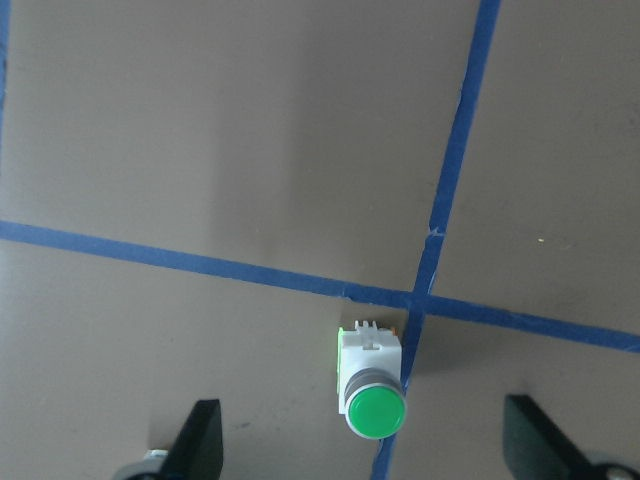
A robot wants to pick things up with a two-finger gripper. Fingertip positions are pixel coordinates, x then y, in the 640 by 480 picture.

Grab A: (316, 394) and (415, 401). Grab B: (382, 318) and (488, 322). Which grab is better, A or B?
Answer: A

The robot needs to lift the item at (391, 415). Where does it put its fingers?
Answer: [[318, 370], [422, 373]]

